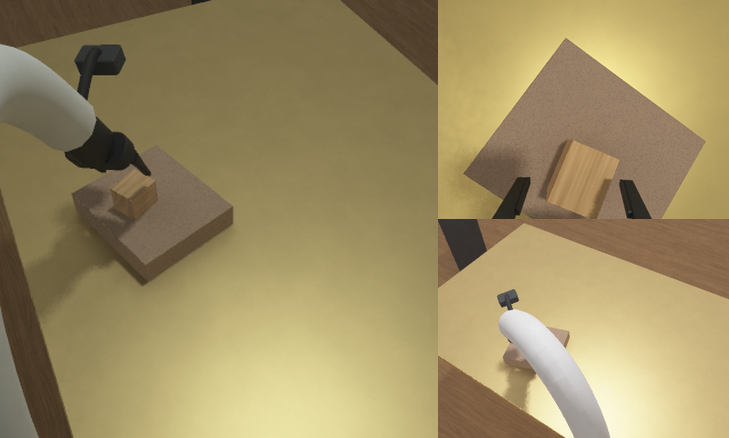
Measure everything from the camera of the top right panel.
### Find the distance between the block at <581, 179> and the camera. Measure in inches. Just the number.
6.5

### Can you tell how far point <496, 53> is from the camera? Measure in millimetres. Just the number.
249

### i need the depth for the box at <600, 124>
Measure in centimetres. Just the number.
21.7

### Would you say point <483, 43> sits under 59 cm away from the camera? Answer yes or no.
Yes.

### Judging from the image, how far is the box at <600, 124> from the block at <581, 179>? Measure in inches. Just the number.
2.7

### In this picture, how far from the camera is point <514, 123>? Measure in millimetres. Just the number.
204

